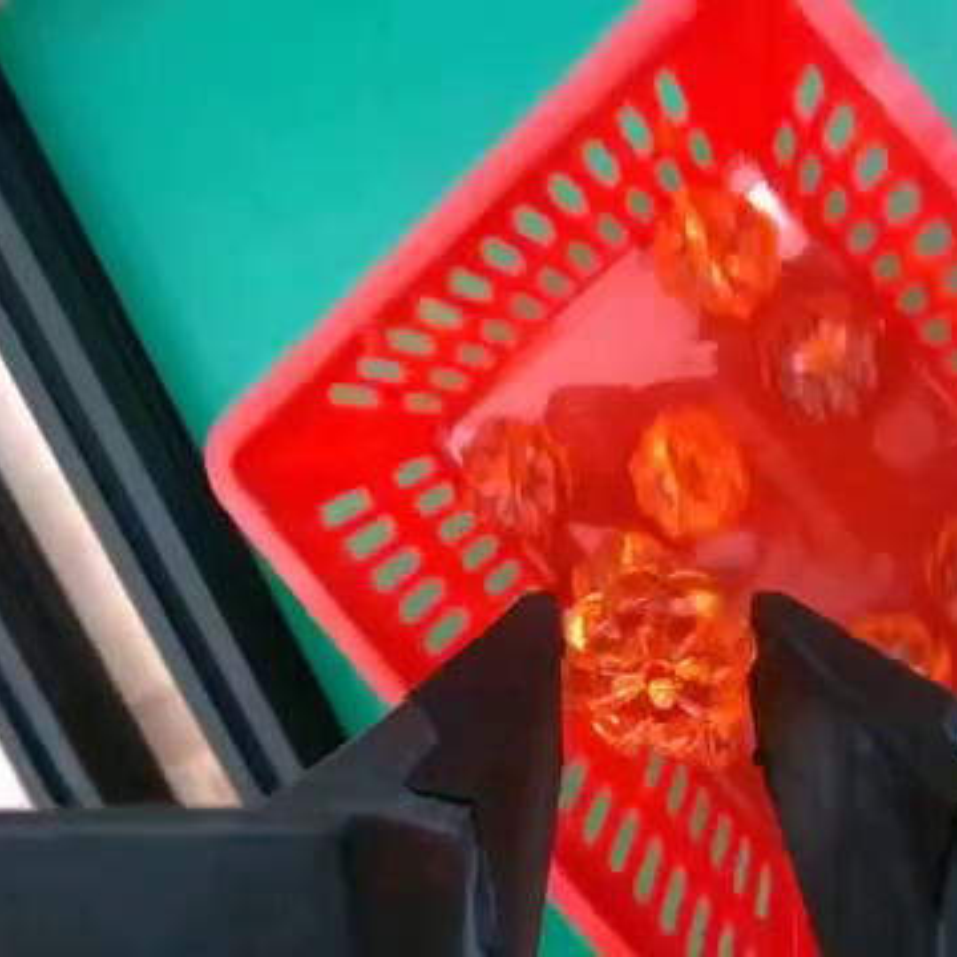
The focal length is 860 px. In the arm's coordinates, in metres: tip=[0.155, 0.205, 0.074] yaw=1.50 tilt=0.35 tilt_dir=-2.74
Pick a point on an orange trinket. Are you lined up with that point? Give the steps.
Orange trinket: at (695, 466)
Going straight down, the gripper lands at: (679, 574)
Offset right in the picture ~ 0.004 m
Offset up in the picture ~ 0.020 m
Picture right, in the arm's axes = (cos(yaw), sin(yaw)) = (cos(1.50), sin(1.50)) = (0.071, 0.997)
Picture up, in the arm's axes = (-sin(yaw), cos(yaw)) = (-0.997, 0.071)
Move = offset right * picture right + offset up * picture up = 0.004 * (0.071, 0.997) + 0.020 * (-0.997, 0.071) = (-0.020, 0.005) m
Target = tip + move = (0.155, 0.205) + (-0.020, 0.005) = (0.135, 0.210) m
Length of the move = sqrt((-0.020)**2 + 0.005**2) = 0.021 m
Lined up (within 0.02 m)? 0.021 >= 0.02, so no
